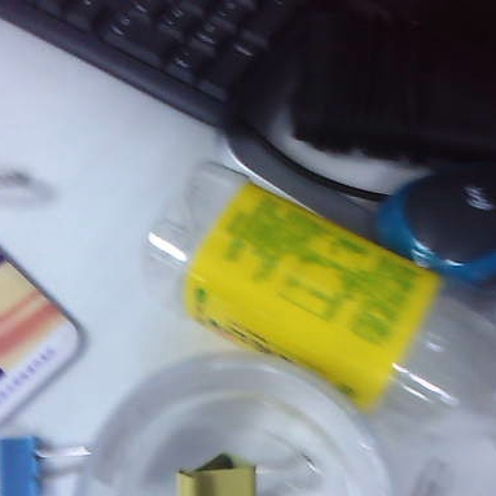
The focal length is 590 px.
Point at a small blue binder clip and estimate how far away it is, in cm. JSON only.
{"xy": [18, 469], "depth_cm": 23.5}
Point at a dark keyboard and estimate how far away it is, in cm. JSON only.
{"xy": [158, 39], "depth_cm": 29.5}
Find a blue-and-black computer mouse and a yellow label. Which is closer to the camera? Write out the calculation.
Blue-and-black computer mouse: pixel (482, 220), depth ≈ 24.0 cm
Yellow label: pixel (314, 292), depth ≈ 21.1 cm
Depths: 21.1 < 24.0
Closer: yellow label
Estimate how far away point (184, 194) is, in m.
0.235
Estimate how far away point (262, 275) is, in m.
0.214
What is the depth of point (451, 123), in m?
0.266
